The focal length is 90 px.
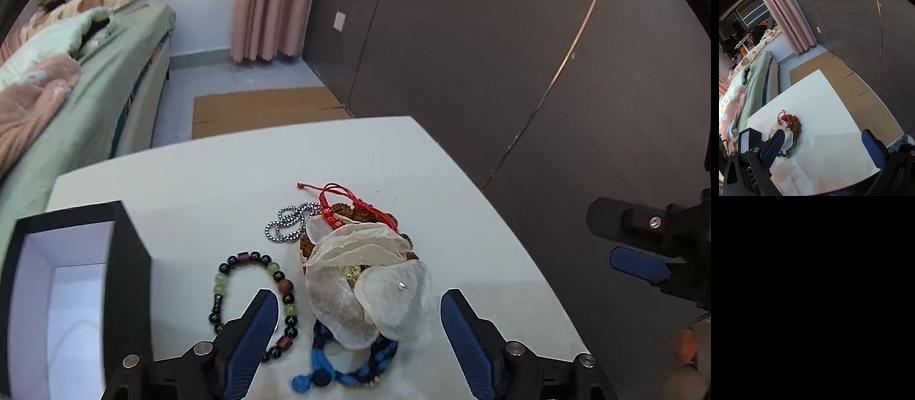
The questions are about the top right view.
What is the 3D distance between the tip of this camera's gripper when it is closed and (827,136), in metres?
0.09

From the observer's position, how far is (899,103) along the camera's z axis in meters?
0.39

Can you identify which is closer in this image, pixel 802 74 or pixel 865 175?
pixel 865 175

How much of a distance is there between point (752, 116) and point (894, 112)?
0.87 meters

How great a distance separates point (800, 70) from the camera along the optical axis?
1.25 m

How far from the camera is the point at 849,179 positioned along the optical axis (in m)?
0.12

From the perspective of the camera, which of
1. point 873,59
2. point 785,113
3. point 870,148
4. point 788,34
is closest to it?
point 870,148

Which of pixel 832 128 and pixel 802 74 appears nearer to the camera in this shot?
pixel 832 128

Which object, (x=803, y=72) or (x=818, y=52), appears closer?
(x=803, y=72)

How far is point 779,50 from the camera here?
1443 millimetres

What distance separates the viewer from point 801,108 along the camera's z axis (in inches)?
11.04

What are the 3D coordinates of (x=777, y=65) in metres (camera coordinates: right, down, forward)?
(-0.688, -0.565, 1.419)

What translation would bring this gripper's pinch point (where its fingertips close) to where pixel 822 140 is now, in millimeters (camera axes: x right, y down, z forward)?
(3, 54, 76)

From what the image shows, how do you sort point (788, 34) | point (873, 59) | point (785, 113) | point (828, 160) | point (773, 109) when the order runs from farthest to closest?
point (788, 34) → point (873, 59) → point (773, 109) → point (785, 113) → point (828, 160)

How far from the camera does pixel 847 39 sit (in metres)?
0.61

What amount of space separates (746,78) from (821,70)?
86.3cm

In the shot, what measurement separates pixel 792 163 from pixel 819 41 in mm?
1631

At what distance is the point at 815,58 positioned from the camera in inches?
50.80

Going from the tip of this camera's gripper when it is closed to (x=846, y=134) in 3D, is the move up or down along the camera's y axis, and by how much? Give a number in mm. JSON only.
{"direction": "down", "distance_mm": 34}

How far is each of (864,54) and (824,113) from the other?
546 mm

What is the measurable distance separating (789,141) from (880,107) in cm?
67.0

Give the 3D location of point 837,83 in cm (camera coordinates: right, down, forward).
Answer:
(19.8, -14.0, 86.4)

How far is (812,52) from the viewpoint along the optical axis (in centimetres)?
143.2

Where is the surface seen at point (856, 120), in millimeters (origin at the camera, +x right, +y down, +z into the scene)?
(285, 163, 612)

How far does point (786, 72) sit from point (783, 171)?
1.39 meters

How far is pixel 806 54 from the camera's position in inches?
58.90

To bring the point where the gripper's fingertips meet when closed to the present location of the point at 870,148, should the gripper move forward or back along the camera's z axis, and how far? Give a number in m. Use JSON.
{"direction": "back", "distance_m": 0.054}
